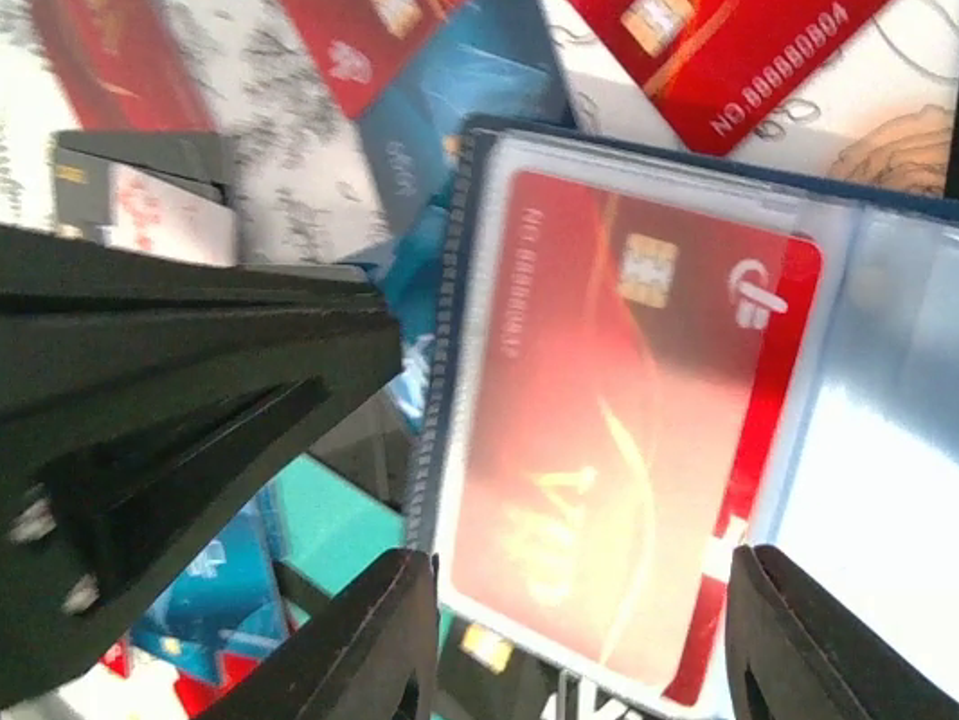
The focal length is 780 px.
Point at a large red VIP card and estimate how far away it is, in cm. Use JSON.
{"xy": [654, 294], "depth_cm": 12.4}
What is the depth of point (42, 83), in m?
0.23
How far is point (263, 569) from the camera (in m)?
0.21
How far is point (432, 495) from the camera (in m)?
0.15
